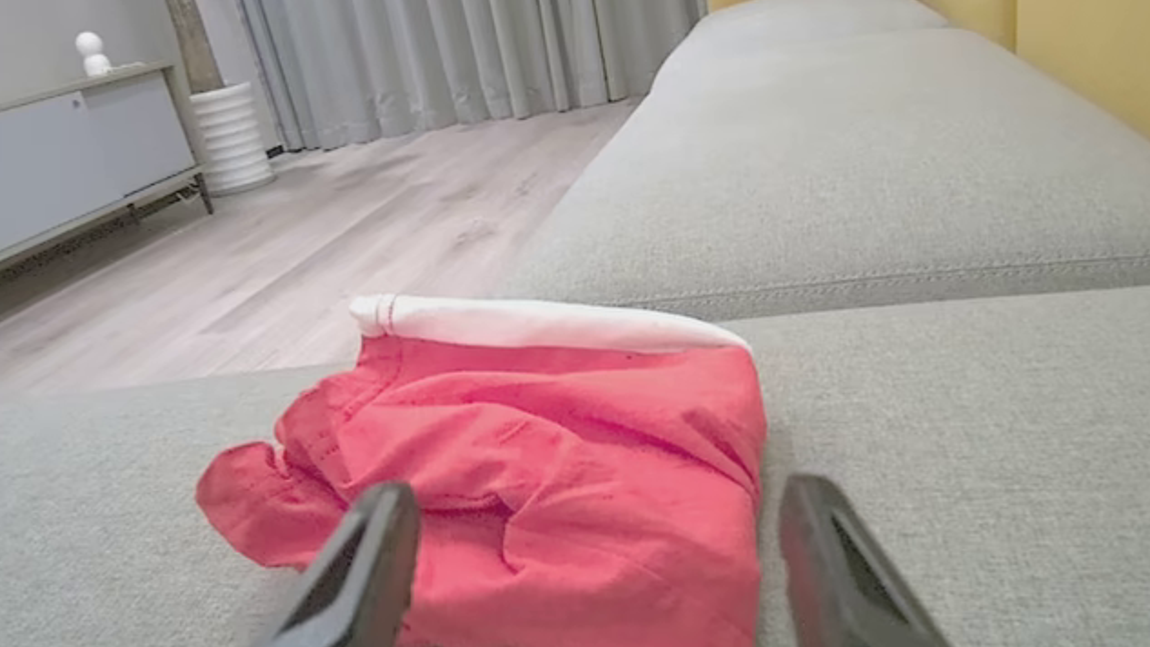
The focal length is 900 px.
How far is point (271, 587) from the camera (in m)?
0.306
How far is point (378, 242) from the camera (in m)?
2.283
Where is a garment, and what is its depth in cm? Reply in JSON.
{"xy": [573, 547], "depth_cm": 22.7}
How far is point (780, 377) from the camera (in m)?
0.380
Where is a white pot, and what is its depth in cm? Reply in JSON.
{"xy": [233, 148], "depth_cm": 325.8}
